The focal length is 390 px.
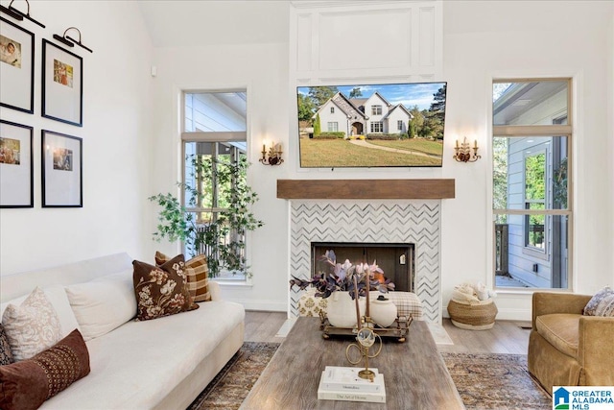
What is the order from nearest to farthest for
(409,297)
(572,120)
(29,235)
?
(29,235)
(409,297)
(572,120)

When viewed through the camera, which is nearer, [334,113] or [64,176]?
[64,176]

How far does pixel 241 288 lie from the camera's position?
15.5 feet

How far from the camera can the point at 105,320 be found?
2.49 m

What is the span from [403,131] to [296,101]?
117 cm

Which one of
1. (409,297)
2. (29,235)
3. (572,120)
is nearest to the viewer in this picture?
(29,235)

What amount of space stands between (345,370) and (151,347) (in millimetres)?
1145

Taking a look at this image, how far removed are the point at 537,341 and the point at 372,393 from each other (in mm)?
1839

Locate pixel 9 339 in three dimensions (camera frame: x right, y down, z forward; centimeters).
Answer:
(-137, 62, 181)

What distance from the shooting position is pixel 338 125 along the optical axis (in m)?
4.14

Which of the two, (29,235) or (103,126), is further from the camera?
(103,126)

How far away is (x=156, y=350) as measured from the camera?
2184mm

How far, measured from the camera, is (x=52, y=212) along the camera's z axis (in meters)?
3.17

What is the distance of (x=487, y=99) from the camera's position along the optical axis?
4.38 meters

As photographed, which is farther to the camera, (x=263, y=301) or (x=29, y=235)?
(x=263, y=301)

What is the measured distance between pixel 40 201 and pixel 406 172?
132 inches

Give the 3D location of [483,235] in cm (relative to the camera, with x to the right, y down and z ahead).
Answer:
(198, 34, 441)

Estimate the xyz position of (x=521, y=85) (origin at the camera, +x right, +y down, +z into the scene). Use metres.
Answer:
(2.44, -1.35, 4.47)

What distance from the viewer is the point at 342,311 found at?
2.37 metres

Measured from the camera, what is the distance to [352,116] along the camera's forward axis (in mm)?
4105

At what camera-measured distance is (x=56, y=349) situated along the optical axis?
184 centimetres

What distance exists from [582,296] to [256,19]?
4100 millimetres

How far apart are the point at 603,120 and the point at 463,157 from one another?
1.51 m
